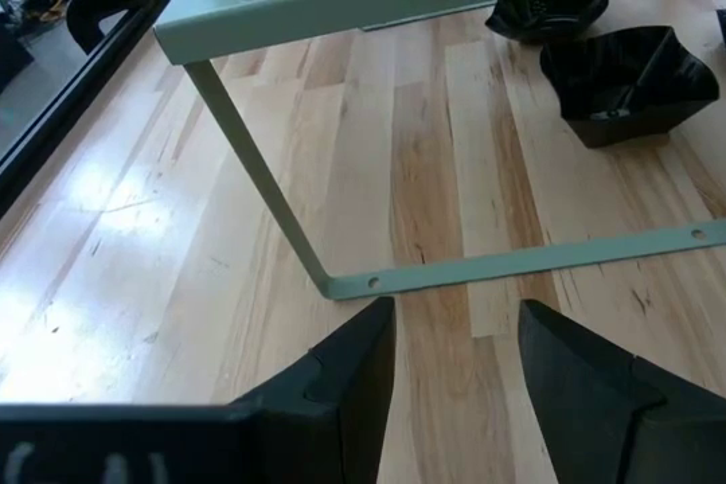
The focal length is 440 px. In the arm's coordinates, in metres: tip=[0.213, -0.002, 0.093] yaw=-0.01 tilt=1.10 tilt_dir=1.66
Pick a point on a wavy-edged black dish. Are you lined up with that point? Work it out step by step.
Wavy-edged black dish: pixel (632, 82)
Spot straight below the gripper: (495, 451)
Offset right in the picture ≈ 0.121 m
Offset up in the picture ≈ 0.225 m
Picture right, in the arm's axes = (cos(yaw), sin(yaw)) = (cos(-0.01), sin(-0.01)) = (1.000, -0.010)
Picture up, in the arm's axes = (-sin(yaw), cos(yaw)) = (0.010, 1.000)
Move = offset right × picture right + offset up × picture up = 0.121 × (1.000, -0.010) + 0.225 × (0.010, 1.000) = (0.123, 0.224) m
Target = tip + move = (0.213, -0.002) + (0.123, 0.224) = (0.336, 0.222) m
Length of the move = √(0.123² + 0.224²) = 0.256 m
Lined up (within 0.02 m)? 0.256 ≥ 0.02, so no
